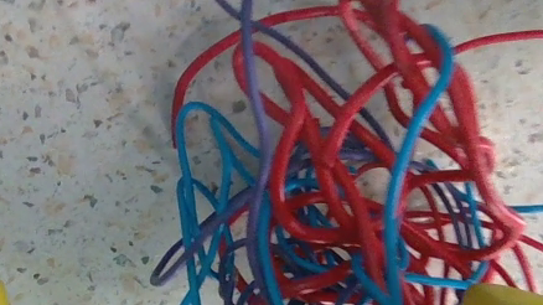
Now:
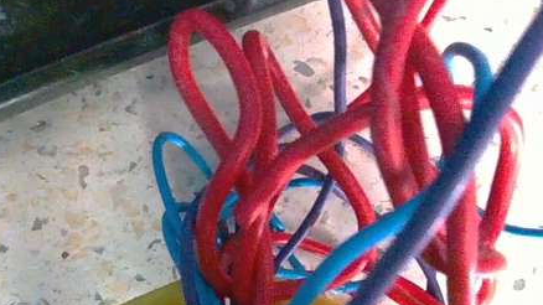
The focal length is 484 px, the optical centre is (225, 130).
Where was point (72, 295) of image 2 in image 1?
out of view
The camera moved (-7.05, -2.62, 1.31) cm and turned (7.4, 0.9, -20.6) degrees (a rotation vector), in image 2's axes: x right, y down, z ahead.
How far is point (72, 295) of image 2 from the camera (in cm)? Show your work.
Same point in image 1: out of view, so can't triangulate
Depth ≈ 10.2 cm
